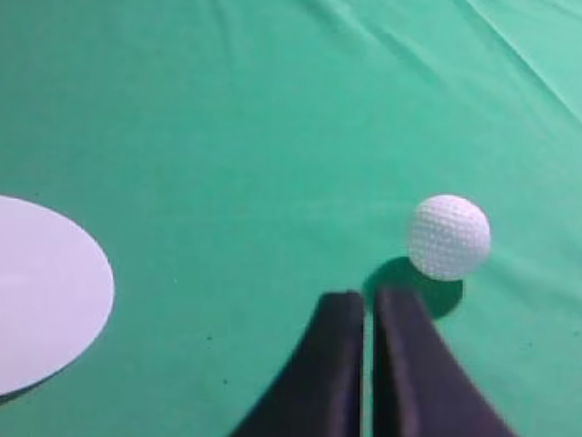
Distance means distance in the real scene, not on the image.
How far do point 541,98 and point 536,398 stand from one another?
28.3 cm

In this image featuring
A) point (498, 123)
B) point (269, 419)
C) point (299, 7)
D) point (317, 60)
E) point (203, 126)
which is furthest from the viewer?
point (299, 7)

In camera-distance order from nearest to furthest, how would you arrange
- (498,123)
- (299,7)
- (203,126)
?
(203,126) → (498,123) → (299,7)

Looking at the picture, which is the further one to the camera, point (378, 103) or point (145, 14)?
point (145, 14)

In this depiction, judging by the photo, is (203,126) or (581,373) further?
(203,126)

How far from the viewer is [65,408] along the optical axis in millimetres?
315

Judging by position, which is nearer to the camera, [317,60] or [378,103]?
[378,103]

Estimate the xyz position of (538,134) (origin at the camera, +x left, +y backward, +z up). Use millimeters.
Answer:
(-160, -515, 54)

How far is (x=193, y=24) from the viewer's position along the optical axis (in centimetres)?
60.7

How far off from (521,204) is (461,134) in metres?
0.08

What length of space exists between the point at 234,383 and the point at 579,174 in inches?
10.27

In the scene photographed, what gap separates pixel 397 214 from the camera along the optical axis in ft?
1.41

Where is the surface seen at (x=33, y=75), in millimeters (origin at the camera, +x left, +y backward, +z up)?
(160, -521, 90)

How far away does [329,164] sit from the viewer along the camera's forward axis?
465 millimetres

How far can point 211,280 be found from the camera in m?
0.38

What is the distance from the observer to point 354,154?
0.48 metres

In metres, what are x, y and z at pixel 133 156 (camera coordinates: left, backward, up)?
(0.086, -0.456, 0.035)

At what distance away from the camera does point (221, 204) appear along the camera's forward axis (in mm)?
425

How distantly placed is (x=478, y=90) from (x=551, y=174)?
109mm

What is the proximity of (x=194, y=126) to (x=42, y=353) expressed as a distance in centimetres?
19.2

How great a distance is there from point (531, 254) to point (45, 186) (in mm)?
248

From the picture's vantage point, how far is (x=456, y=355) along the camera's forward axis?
1.154ft

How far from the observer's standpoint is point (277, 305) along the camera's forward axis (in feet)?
1.21
